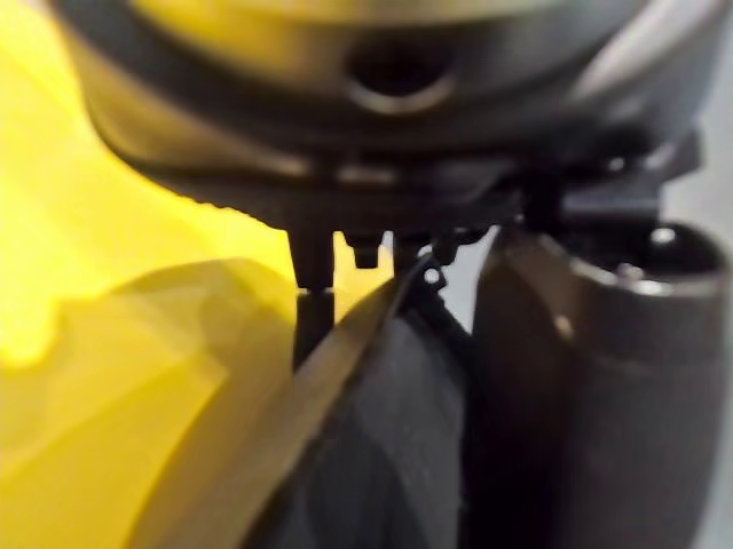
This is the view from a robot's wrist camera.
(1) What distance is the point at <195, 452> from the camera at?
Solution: Around 3.5 in.
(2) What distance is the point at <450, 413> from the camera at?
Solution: Around 2.6 in.
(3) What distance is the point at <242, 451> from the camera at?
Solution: Around 2.8 in.
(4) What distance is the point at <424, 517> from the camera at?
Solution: Around 2.1 in.
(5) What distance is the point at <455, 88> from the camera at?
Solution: Around 1.8 in.
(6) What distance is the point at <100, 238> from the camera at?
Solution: Around 4.2 in.
